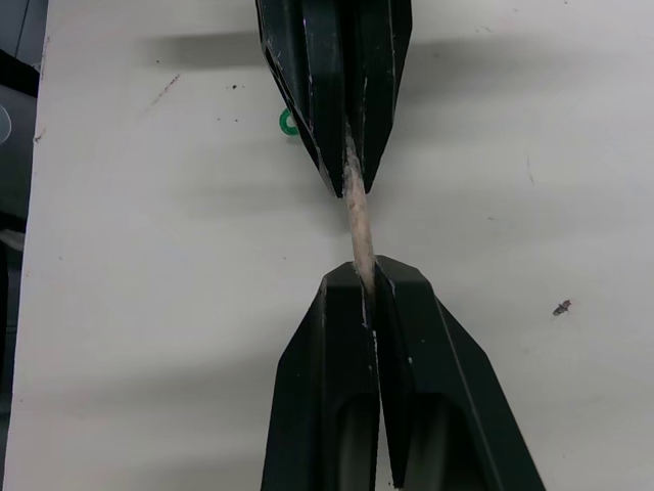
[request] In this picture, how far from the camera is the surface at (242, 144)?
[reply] 0.135 m
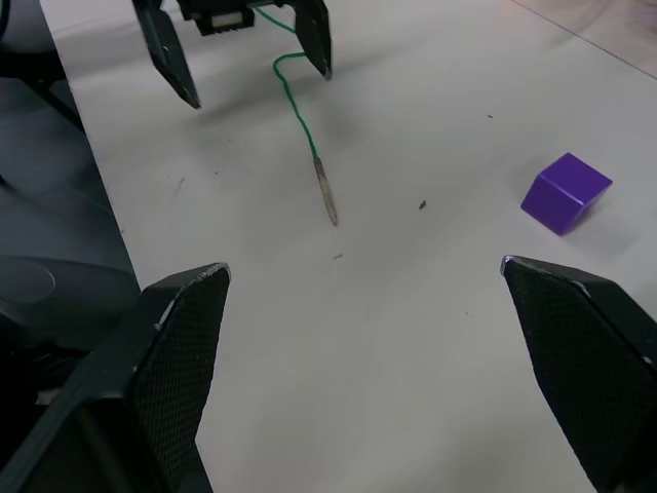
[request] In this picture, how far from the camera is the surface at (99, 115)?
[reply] 0.313 m
